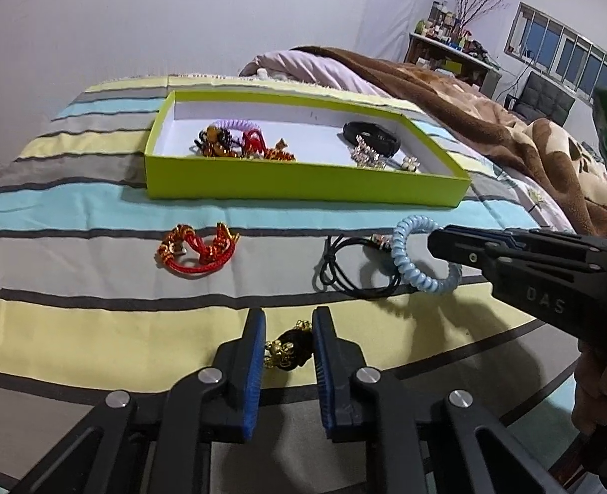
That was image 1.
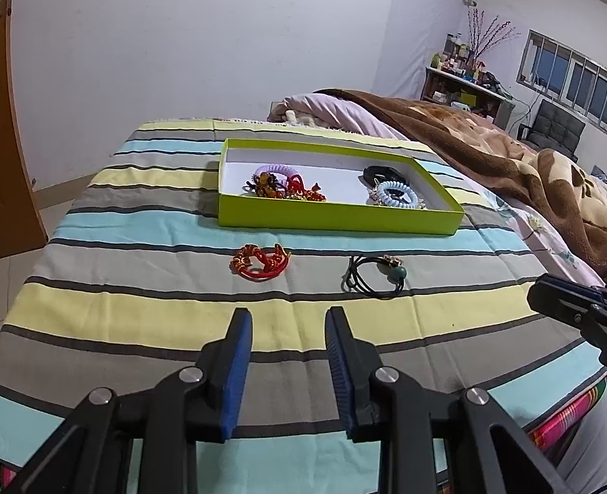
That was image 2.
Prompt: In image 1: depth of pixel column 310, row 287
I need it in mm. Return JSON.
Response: {"value_mm": 171}

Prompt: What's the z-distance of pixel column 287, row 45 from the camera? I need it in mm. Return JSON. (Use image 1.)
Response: {"value_mm": 1351}

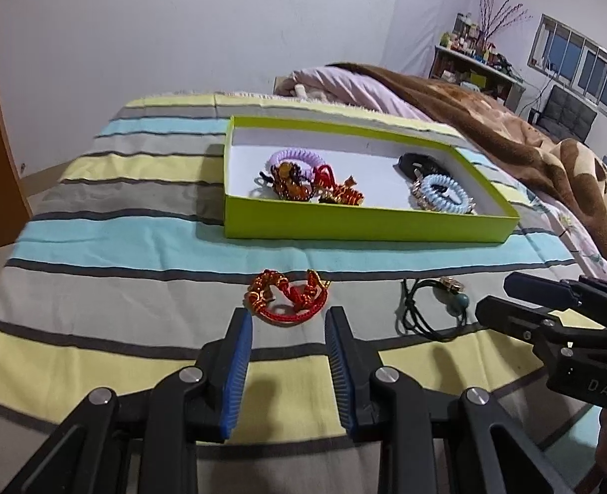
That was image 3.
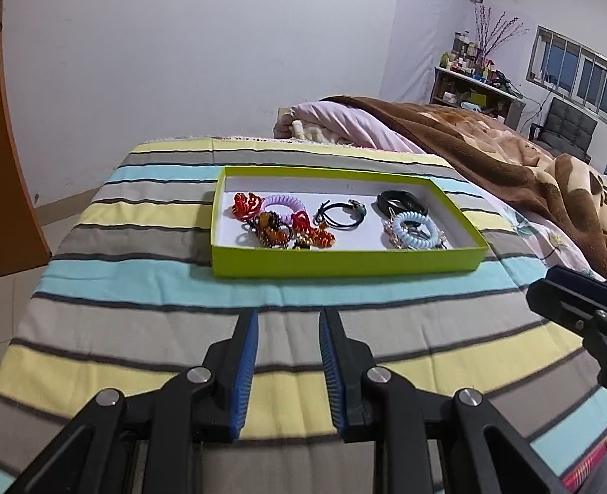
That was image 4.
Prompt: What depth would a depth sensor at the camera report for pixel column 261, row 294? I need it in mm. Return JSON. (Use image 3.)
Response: {"value_mm": 171}

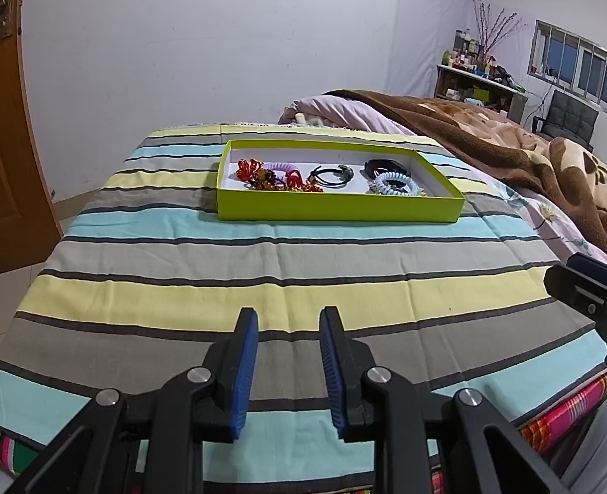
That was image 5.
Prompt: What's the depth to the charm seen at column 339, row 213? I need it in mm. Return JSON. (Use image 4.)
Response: {"value_mm": 346}

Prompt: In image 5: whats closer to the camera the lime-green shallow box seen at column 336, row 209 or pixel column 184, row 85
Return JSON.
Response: {"value": "lime-green shallow box seen at column 336, row 209"}

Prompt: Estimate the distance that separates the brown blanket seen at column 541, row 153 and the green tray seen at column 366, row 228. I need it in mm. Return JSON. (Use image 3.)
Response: {"value_mm": 803}

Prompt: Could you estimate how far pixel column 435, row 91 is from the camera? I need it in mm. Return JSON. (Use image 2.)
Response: {"value_mm": 2199}

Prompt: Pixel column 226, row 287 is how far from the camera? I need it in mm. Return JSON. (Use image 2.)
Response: {"value_mm": 227}

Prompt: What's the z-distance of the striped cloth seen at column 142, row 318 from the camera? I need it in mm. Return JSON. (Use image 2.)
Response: {"value_mm": 186}

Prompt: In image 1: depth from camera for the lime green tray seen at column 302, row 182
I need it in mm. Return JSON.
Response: {"value_mm": 211}

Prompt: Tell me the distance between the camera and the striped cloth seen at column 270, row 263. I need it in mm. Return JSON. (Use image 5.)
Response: {"value_mm": 254}

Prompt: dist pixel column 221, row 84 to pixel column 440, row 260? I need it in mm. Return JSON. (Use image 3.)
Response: {"value_mm": 1298}

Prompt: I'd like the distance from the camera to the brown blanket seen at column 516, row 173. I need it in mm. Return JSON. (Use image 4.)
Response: {"value_mm": 669}

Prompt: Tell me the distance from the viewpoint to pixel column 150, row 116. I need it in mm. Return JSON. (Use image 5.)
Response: {"value_mm": 1125}

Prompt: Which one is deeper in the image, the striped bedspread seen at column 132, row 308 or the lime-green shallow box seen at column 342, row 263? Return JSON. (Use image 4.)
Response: {"value": "lime-green shallow box"}

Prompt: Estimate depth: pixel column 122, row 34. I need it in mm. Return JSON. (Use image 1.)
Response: {"value_mm": 808}

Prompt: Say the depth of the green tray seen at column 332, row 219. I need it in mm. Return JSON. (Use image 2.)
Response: {"value_mm": 295}

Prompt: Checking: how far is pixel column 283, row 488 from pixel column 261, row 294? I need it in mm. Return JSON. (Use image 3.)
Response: {"value_mm": 106}

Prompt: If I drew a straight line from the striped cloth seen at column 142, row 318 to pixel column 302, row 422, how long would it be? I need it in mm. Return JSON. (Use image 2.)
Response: {"value_mm": 125}

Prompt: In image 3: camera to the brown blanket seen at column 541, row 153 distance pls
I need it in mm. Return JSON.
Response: {"value_mm": 646}

